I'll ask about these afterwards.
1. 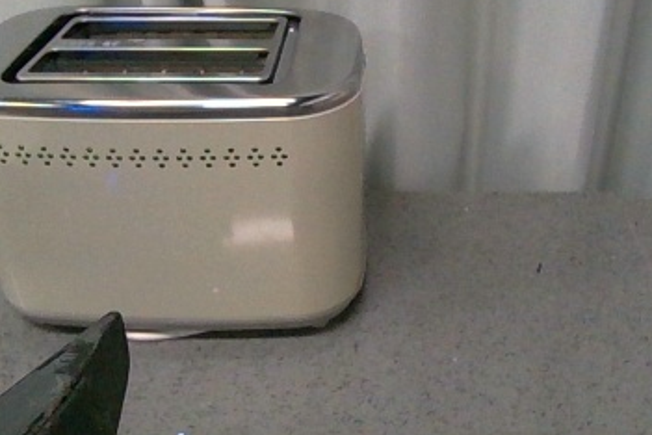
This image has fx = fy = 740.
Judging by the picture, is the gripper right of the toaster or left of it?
right
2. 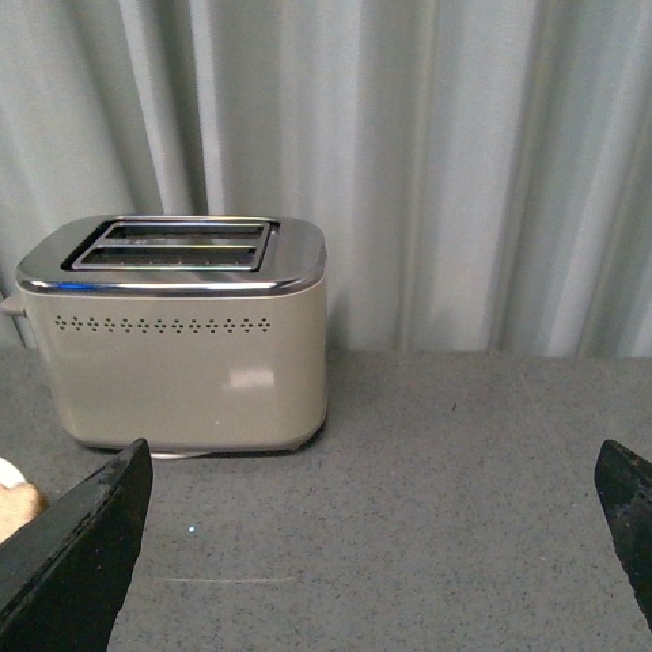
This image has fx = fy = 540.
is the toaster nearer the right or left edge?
left
